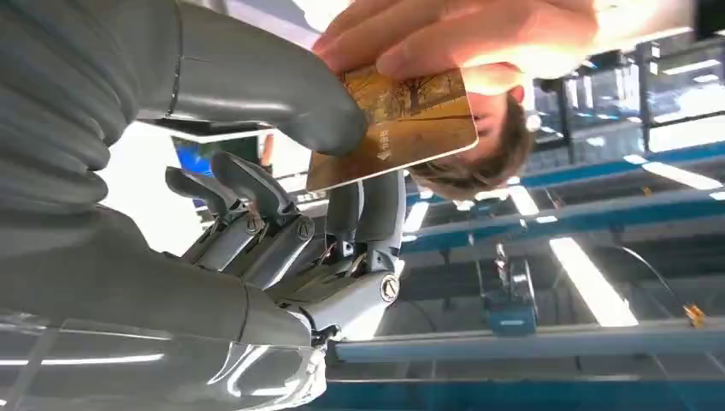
Is the separation between the point at [654, 345] and the camera under 3 meters? Answer yes or no. Yes.
Tell me which of the point at [492, 343] and the point at [517, 390] sits nearer to the lens. Reply in plain English. The point at [517, 390] is closest.
What's the 3D distance the point at [523, 320] to the point at [471, 360]? A rough figure will do. Reply in plain English. Roughly 0.5 meters in a straight line.
